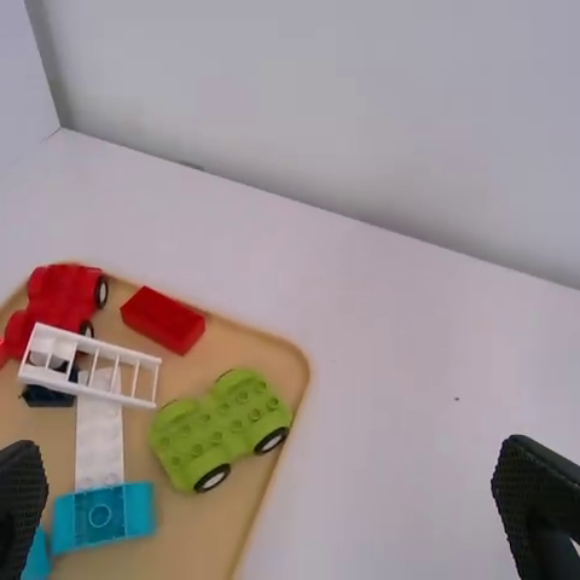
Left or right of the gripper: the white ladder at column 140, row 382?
I'd say left.
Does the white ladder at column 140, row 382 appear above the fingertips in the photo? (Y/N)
Y.
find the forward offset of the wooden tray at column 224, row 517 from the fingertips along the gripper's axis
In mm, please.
Roughly 147 millimetres.
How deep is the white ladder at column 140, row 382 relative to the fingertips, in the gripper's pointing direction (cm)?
Something like 23.0 centimetres.
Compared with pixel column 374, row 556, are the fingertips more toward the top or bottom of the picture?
The fingertips are closer to the top edge than pixel column 374, row 556.
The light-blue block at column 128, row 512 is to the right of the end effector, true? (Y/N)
N
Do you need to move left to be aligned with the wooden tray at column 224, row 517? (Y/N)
Y
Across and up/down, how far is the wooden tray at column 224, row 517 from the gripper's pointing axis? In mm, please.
Go 31 millimetres left and 200 millimetres down.
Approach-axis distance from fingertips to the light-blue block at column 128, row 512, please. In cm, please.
13.2 centimetres forward.
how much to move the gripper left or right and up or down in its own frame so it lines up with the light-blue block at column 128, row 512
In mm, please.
You'd move 88 millimetres left and 177 millimetres down.
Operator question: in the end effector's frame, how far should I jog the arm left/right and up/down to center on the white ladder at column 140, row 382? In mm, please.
You'd move 101 millimetres left and 151 millimetres down.
